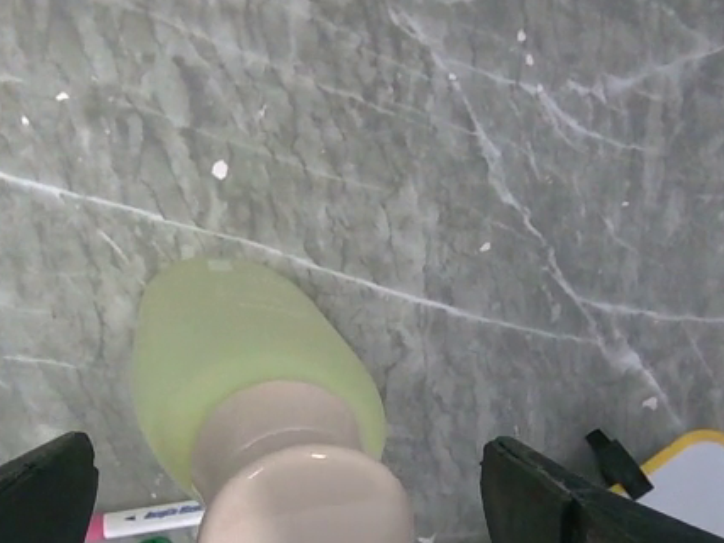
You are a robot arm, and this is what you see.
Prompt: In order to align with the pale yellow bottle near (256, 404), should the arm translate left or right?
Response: left

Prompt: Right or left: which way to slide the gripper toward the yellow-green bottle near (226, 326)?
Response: left

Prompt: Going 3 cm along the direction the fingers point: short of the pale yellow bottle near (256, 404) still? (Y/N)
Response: N

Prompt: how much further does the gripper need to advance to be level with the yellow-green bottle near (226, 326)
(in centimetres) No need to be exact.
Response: 5

